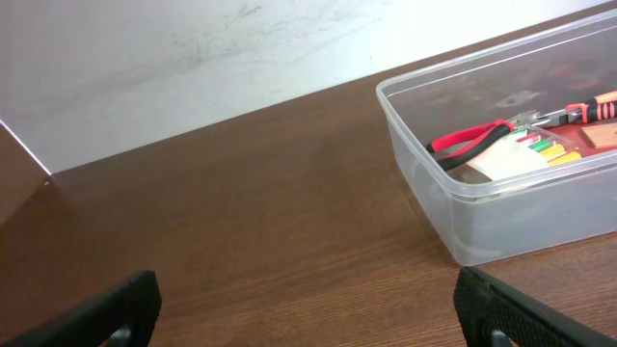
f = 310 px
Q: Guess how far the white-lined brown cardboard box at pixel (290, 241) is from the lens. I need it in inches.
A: Can't see any white-lined brown cardboard box.
